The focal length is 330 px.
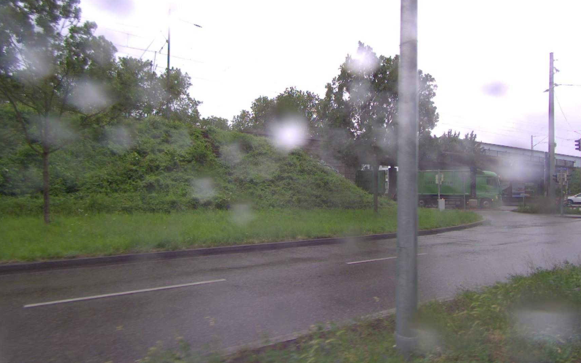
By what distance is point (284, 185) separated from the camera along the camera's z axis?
21.1 meters

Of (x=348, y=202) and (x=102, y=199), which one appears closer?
(x=102, y=199)

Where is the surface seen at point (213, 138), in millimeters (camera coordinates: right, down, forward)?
(-5635, -3011, 24360)

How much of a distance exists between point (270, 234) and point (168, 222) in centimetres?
407

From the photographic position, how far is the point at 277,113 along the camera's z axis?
71.8m

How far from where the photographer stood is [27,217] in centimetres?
1107

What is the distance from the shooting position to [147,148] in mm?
19582

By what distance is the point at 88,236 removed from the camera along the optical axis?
9.16 meters

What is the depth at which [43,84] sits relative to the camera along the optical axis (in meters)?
10.5

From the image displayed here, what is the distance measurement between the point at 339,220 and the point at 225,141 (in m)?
12.5

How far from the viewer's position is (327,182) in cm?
2384

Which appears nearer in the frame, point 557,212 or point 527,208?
point 557,212

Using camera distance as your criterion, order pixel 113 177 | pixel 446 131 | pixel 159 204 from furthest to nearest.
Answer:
1. pixel 446 131
2. pixel 113 177
3. pixel 159 204

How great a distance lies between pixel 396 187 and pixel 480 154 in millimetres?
51073

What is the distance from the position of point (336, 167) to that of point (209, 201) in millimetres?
19614

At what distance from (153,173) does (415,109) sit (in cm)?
1367

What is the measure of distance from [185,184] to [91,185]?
4396 millimetres

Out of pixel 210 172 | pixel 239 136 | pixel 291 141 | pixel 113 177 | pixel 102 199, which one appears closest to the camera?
pixel 102 199

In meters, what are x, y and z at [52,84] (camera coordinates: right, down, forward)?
(-7.41, -2.90, 10.19)

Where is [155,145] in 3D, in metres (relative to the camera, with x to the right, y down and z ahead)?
(-8.21, -2.08, 20.01)

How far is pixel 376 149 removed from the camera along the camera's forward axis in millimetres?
16199

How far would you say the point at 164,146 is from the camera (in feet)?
68.3

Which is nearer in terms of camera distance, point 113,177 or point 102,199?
point 102,199
